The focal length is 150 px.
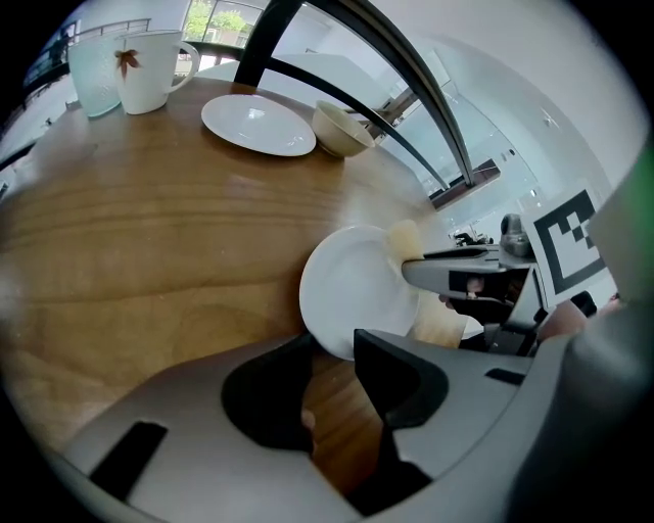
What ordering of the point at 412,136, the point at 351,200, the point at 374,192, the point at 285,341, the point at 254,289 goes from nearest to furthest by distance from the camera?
the point at 285,341, the point at 254,289, the point at 351,200, the point at 374,192, the point at 412,136

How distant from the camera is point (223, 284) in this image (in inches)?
3.40

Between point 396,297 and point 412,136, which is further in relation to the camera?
point 412,136

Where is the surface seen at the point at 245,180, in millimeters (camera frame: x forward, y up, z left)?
(119, 72, 77)

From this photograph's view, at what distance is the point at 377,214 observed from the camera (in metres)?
0.228

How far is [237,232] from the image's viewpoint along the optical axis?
103 millimetres

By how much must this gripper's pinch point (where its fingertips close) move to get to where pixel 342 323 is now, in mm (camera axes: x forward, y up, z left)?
(7, 4, -1)

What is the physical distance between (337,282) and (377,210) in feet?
0.518

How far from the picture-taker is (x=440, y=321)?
0.769ft

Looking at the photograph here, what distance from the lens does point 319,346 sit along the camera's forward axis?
10.6cm

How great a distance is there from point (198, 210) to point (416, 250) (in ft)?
0.675

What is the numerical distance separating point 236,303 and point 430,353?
0.354 feet

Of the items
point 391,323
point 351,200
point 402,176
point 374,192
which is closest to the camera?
point 391,323

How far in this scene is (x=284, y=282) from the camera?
4.37 inches

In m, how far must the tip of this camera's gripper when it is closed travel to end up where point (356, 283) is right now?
0.047

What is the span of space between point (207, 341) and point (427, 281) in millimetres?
183

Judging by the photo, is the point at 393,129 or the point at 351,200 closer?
the point at 351,200

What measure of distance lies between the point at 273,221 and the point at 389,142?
426.1cm

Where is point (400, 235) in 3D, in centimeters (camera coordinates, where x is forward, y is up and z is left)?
(16.4, 2.8, -7.6)

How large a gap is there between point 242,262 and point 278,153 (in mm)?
123

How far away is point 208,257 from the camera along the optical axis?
8.6cm

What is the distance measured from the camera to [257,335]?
8.7 cm

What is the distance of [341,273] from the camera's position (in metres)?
0.133

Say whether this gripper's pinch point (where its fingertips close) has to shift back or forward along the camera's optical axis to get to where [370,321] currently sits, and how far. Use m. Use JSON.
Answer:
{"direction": "forward", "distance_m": 0.024}

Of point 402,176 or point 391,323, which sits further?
point 402,176

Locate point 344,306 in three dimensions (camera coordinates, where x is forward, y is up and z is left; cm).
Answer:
(12.8, -3.9, -1.1)

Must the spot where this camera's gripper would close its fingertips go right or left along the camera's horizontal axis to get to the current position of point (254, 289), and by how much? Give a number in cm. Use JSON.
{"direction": "left", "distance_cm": 6.0}
